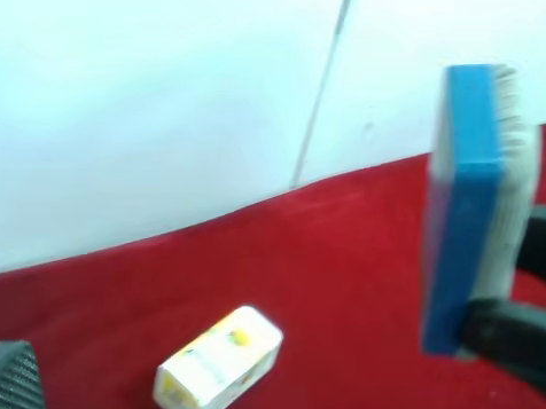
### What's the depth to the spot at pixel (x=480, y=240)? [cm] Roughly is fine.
Roughly 22 centimetres from the viewpoint.

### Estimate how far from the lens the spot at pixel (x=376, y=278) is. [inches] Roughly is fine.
It's about 24 inches away.

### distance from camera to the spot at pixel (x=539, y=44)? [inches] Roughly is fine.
I'd say 29 inches.

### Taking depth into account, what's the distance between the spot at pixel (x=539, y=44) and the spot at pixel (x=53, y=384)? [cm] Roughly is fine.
Close to 58 centimetres.

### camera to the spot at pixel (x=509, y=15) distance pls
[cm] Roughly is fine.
It's 68 centimetres away.

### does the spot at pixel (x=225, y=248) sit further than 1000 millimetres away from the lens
No.

